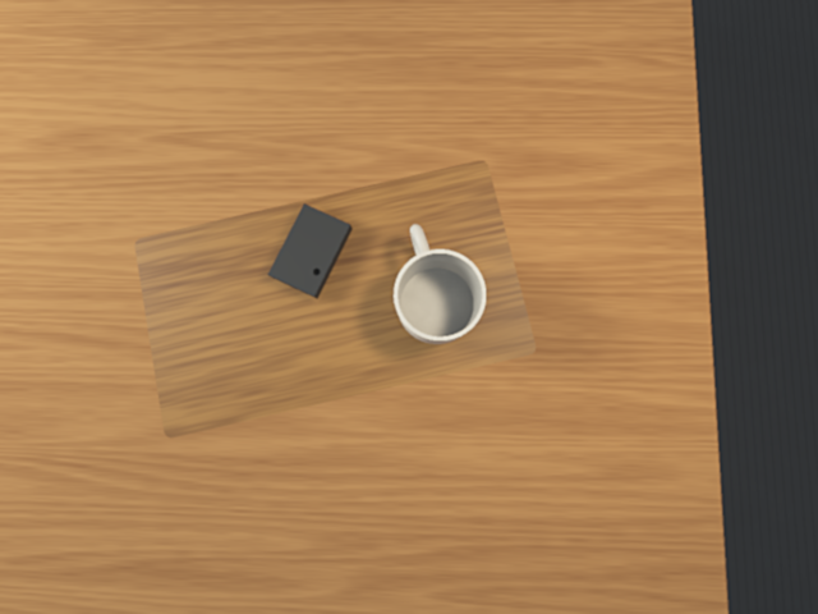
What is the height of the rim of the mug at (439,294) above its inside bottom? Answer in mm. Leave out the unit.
62

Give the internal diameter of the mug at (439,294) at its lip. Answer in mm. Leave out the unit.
72

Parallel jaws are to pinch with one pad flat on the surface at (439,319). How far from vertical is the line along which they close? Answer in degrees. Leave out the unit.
0

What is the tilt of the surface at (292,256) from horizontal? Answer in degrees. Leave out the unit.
0

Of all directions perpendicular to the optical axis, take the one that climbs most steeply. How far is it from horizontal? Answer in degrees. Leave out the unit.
7

